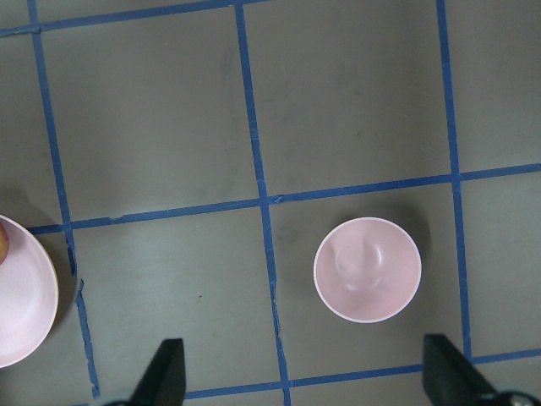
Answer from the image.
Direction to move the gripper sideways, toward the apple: left.
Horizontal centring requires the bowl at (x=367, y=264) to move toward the left.
